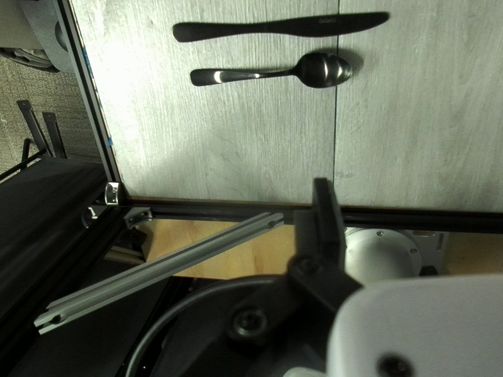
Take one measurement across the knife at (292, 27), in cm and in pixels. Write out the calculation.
Actual span ≈ 23.6 cm
Opposite edges: (173, 34), (383, 22)
Span in pixels = √((383 - 173)² + (34 - 22)²) = 210 px
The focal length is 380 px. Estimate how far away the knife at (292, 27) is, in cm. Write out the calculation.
Distance = focal length · actual span / span in pixels = 380 · 23.6 / 210 = 42.7 cm
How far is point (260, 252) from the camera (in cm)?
60.2
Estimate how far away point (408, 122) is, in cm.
45.9
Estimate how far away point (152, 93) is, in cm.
48.7
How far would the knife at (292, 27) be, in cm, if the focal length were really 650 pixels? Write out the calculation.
Distance = focal length · actual span / span in pixels = 650 · 23.6 / 210 = 73.0 cm
